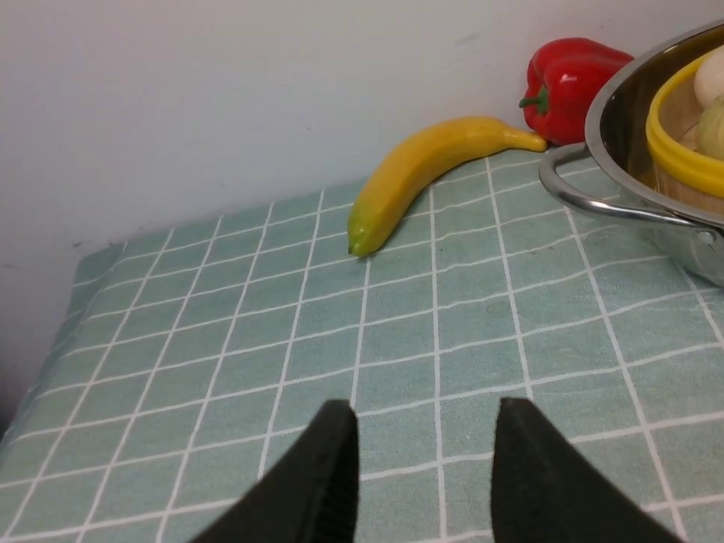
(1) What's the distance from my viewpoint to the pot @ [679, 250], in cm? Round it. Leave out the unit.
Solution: 34
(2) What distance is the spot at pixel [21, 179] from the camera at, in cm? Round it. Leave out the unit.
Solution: 64
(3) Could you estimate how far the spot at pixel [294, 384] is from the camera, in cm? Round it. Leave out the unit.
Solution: 40
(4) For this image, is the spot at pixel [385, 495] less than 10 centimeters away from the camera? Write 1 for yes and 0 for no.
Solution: 0
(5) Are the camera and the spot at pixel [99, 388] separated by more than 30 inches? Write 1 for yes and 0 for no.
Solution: 0
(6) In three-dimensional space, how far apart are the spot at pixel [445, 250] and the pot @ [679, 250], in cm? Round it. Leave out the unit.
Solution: 17
